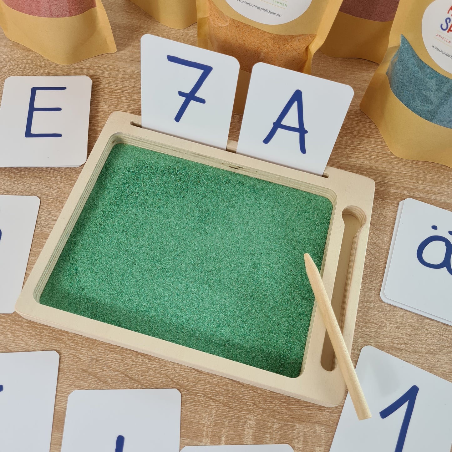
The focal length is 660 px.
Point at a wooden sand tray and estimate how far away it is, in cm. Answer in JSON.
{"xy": [333, 275], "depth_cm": 58.4}
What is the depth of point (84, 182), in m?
0.610
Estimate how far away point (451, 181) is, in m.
0.659
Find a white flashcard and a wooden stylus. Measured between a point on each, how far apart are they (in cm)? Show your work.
White flashcard: pixel (292, 118), depth ~ 59.6 cm
Wooden stylus: pixel (337, 340), depth ~ 54.2 cm
Offset across the image ~ 19.4 cm
Depth offset = 59.6 - 54.2 = 5.4 cm
Distance = sqrt(offset across the image**2 + depth offset**2) = sqrt(19.4**2 + 5.4**2) = 20.1 cm
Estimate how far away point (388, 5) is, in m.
0.631
